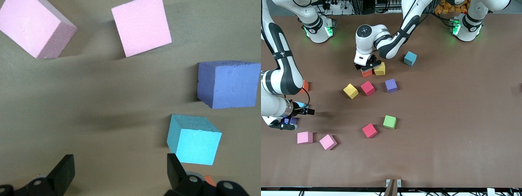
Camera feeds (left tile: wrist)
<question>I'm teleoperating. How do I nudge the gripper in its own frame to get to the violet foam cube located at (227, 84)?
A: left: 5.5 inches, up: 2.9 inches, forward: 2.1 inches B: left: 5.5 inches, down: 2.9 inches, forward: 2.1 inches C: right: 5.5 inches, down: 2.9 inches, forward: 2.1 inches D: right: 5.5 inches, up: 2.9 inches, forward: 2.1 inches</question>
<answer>D: right: 5.5 inches, up: 2.9 inches, forward: 2.1 inches</answer>
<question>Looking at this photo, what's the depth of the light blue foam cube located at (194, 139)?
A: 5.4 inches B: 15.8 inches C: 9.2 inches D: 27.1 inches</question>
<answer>C: 9.2 inches</answer>
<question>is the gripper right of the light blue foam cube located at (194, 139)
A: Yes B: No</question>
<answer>B: No</answer>
